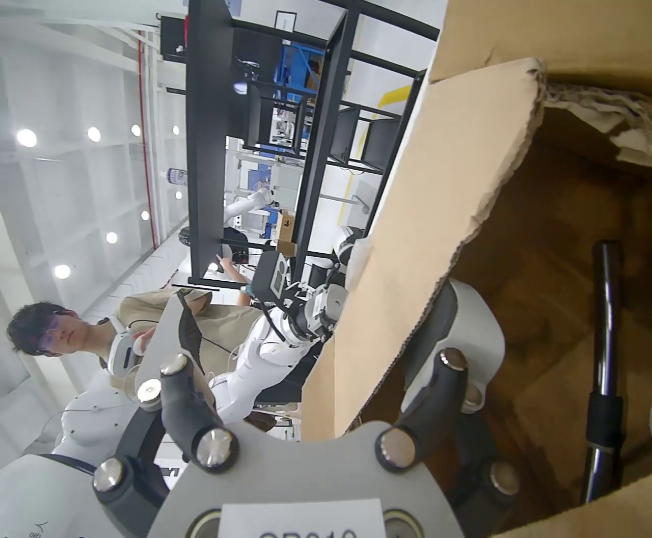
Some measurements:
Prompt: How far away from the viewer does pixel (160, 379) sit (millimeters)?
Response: 76 millimeters

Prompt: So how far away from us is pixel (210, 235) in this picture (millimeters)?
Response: 794 millimeters

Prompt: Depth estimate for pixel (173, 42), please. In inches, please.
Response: 95.9 inches

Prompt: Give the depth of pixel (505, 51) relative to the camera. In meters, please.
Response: 0.084 meters

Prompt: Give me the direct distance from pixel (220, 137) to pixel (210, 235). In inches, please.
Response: 12.1 inches

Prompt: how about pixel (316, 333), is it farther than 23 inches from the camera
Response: no

